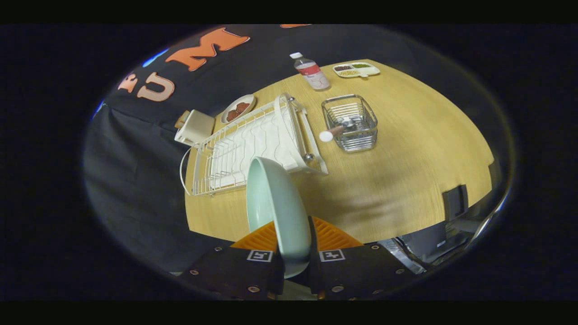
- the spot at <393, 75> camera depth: 255 millimetres
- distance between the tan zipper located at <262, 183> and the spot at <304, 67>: Not in view
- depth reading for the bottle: 312 millimetres
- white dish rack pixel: <253, 144>
